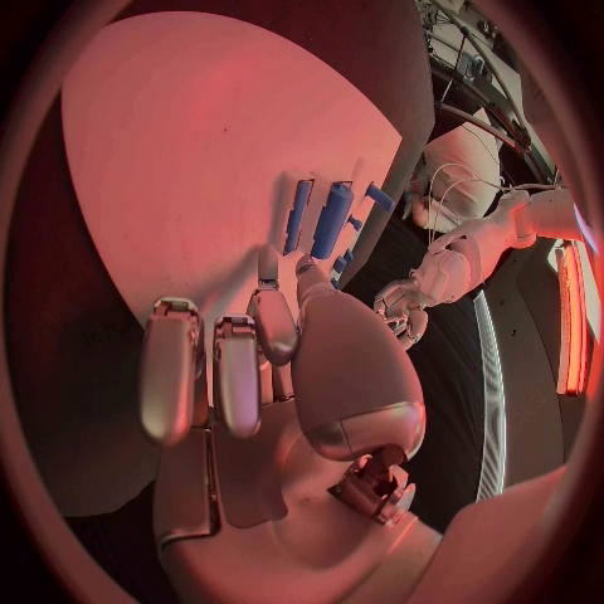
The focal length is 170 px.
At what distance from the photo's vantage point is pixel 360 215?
0.270 metres

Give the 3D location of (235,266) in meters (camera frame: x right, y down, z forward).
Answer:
(-0.046, -0.021, 0.121)

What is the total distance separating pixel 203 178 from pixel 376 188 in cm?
23.1

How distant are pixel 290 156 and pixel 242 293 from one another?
0.099 m

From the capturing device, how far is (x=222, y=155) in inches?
2.57

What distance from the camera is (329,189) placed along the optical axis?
0.400 ft

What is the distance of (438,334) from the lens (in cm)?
128.2

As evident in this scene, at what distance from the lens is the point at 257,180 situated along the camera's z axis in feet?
0.297

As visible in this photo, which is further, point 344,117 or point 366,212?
point 366,212

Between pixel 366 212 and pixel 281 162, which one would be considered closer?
pixel 281 162

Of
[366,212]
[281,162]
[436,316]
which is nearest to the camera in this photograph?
[281,162]

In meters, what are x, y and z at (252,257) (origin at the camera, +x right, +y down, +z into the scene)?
(-0.036, -0.028, 0.130)

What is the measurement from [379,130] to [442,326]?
1.812 metres

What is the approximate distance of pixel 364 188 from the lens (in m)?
0.215

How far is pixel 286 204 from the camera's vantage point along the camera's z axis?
114mm

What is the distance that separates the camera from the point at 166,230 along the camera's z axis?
64mm

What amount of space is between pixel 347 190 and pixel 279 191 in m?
0.063

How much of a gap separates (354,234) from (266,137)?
0.264m

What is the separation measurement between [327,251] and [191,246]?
120mm

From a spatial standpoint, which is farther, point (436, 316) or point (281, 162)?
point (436, 316)

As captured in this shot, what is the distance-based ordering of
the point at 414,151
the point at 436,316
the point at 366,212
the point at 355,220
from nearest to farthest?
the point at 355,220
the point at 366,212
the point at 414,151
the point at 436,316

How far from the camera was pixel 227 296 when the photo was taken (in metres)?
0.132

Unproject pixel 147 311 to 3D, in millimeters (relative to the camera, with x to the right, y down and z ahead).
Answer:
(-88, 5, 76)
